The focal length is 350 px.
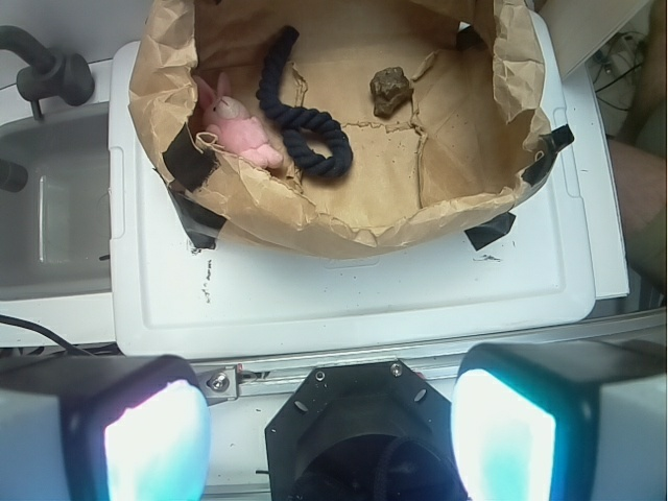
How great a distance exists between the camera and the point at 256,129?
271 millimetres

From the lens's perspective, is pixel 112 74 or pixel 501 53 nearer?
pixel 501 53

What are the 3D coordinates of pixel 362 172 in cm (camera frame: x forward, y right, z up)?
(29.6, 3.9, 7.1)

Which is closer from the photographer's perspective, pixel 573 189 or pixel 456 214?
pixel 456 214

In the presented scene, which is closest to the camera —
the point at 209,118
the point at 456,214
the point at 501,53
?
the point at 456,214

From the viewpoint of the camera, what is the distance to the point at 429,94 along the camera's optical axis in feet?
0.975

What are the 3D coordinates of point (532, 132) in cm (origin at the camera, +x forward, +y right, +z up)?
(18.7, 12.2, 7.0)

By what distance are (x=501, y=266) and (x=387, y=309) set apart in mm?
103

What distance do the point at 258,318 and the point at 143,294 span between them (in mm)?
101

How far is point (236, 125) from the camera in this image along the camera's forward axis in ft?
0.872

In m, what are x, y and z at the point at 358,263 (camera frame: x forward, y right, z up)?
(0.288, 0.034, -0.007)

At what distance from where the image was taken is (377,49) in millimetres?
301

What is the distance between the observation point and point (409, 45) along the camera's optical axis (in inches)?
11.79

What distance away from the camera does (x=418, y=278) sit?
0.286 m

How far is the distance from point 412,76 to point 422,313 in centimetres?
20.5

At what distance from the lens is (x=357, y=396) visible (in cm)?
26.0

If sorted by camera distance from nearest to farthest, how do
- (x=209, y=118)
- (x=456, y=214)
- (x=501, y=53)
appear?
(x=456, y=214) → (x=501, y=53) → (x=209, y=118)

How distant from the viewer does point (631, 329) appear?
284 millimetres

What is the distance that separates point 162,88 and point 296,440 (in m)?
0.256

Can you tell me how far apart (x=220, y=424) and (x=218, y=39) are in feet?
1.057

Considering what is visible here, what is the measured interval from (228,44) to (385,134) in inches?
6.23

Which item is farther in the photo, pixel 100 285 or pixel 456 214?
pixel 100 285

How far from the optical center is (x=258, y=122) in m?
0.281
